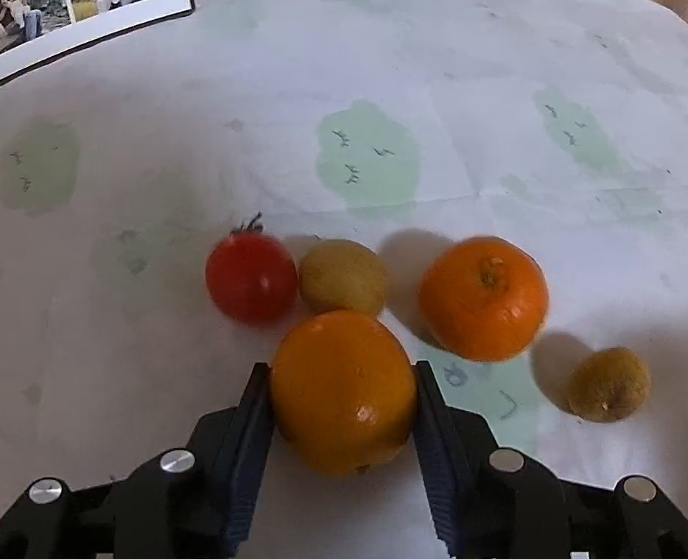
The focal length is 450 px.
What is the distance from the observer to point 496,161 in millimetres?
193

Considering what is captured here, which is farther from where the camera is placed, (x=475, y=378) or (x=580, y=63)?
(x=580, y=63)

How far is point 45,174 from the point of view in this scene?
0.169 m

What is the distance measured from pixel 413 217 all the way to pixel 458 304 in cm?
5.7

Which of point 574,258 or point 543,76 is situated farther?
point 543,76

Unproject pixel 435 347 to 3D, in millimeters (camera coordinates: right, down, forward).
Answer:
(29, 22, 142)

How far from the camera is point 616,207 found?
18.5cm

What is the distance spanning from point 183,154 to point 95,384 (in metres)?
0.103

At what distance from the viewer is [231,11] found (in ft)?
0.841

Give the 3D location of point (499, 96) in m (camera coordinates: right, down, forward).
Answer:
(0.085, -0.099, 0.223)

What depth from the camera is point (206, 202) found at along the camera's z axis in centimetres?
16.6

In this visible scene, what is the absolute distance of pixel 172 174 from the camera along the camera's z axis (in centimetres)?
17.3

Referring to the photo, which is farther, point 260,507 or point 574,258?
point 574,258

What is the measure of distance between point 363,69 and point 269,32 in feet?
0.225

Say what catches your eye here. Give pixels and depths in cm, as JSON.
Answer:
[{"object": "mandarin", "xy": [483, 296], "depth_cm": 12.0}, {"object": "counter", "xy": [493, 67], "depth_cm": 24.0}, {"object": "tomato", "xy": [250, 276], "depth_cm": 12.5}, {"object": "orange", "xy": [342, 390], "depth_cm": 9.9}]

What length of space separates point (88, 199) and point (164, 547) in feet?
0.490

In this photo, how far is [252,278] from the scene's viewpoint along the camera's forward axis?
125 millimetres

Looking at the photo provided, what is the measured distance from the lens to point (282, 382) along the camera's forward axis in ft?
0.343
